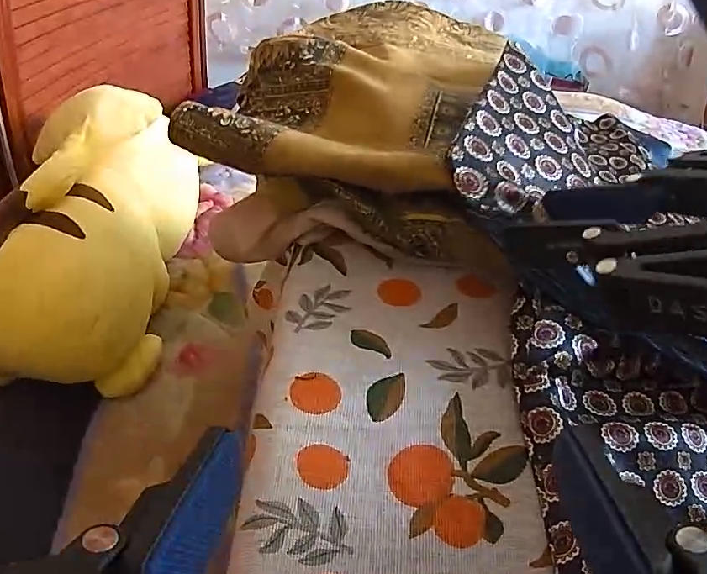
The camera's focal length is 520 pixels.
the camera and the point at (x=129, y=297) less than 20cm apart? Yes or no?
no
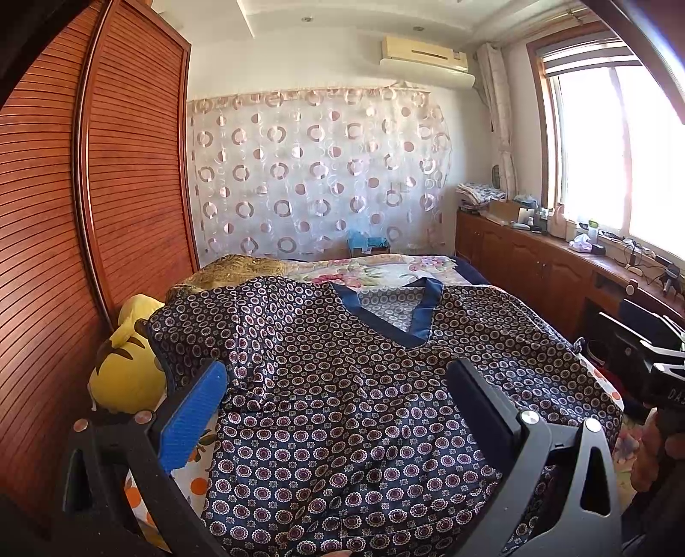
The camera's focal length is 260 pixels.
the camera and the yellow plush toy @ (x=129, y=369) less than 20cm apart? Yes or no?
no
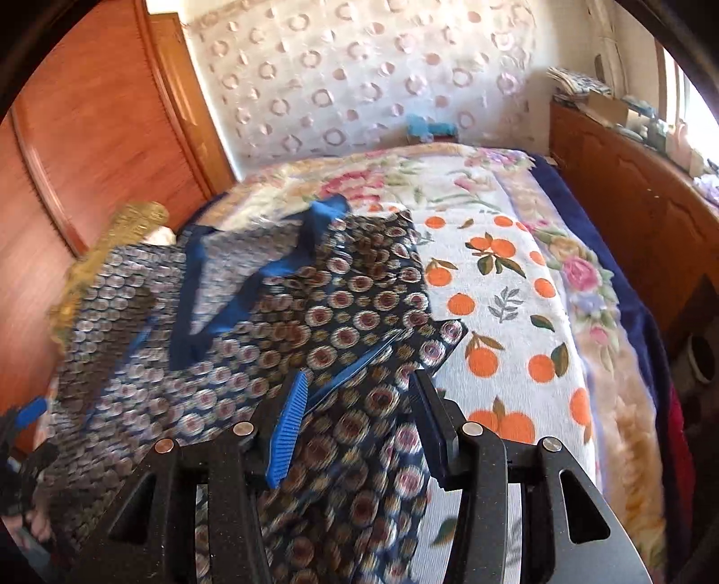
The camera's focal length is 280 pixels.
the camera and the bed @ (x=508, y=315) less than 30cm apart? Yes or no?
yes
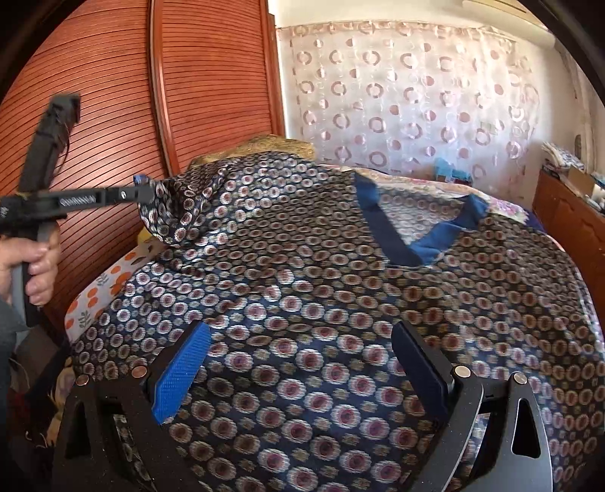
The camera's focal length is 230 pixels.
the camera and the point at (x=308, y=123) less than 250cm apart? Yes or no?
yes
